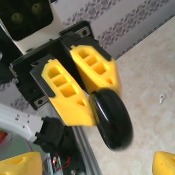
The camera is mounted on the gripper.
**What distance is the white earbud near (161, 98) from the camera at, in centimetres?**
52.7 cm

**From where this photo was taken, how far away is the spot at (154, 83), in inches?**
23.0 in

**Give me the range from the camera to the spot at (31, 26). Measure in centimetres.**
15.6 cm

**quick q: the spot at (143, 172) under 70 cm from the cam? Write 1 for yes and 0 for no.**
1

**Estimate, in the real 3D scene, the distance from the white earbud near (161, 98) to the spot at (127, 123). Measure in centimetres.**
45.3 cm

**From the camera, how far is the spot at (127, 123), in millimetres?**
117 mm

